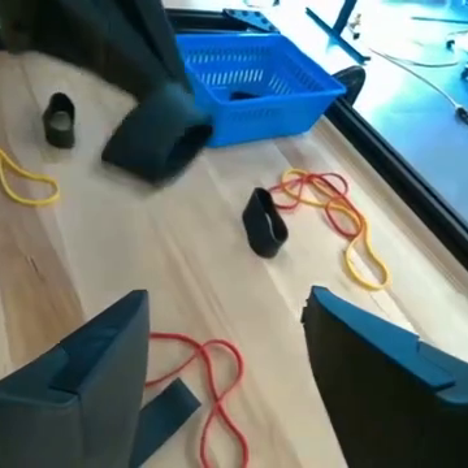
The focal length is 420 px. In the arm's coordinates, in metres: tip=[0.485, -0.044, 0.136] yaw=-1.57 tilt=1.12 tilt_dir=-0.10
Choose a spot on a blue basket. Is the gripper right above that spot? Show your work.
Blue basket: at (276, 76)
Where the gripper would land: (158, 451)
Error right in the picture ≈ 0.109 m
Error up in the picture ≈ 0.392 m
Picture right, in the arm's axes = (cos(yaw), sin(yaw)) = (cos(-1.57), sin(-1.57)) = (0.001, -1.000)
Picture up, in the arm's axes = (-sin(yaw), cos(yaw)) = (1.000, 0.001)
Move = error right × picture right + error up × picture up = 0.109 × (0.001, -1.000) + 0.392 × (1.000, 0.001) = (0.392, -0.109) m
Target = tip + move = (0.485, -0.044) + (0.392, -0.109) = (0.877, -0.153) m
Length of the move = √(0.392² + (-0.109)²) = 0.407 m
Lined up (within 0.02 m)? 0.407 ≥ 0.02, so no
